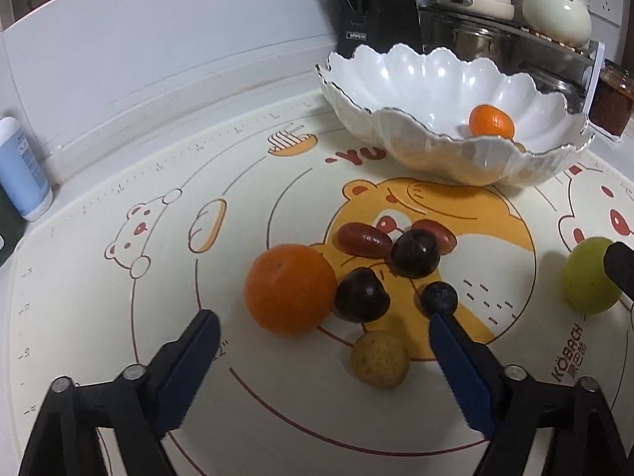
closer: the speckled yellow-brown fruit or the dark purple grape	The speckled yellow-brown fruit
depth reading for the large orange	13 cm
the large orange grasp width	4 cm
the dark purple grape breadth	3 cm
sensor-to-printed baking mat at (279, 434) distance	11 cm
